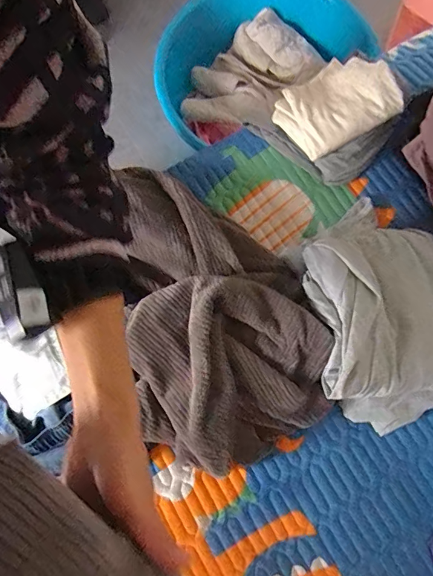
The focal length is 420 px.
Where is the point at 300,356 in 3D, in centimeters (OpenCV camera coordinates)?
(10.3, 8.4, 51.7)

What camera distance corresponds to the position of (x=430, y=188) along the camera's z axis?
593mm

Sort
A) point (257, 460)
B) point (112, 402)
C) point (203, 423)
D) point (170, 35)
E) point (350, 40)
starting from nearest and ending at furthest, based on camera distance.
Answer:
1. point (112, 402)
2. point (203, 423)
3. point (257, 460)
4. point (350, 40)
5. point (170, 35)

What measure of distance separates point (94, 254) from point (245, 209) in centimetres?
39.2

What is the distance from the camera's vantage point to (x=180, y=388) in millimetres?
520

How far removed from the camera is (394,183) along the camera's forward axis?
0.664 m

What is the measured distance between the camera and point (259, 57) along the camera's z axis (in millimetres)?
1228

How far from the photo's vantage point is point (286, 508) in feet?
1.811

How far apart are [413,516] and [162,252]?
0.478 metres

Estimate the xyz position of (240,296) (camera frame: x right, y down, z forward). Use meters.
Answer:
(0.029, 0.011, 0.510)

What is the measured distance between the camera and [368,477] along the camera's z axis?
21.84 inches

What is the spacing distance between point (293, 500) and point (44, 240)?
457mm

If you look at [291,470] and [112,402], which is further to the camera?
[291,470]

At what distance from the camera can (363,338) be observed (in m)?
0.498

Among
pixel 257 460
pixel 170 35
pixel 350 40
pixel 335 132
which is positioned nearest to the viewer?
pixel 257 460

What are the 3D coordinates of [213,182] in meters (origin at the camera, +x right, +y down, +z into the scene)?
(-0.005, -0.172, 0.688)

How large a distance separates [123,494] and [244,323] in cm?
28.3

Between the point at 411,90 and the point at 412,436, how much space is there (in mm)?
543

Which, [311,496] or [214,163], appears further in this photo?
[214,163]

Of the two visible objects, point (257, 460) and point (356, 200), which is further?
point (356, 200)

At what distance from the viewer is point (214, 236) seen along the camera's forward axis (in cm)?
58.8

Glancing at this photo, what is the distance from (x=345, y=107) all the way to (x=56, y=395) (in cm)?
58.3

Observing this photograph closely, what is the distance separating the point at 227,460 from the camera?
1.674 feet
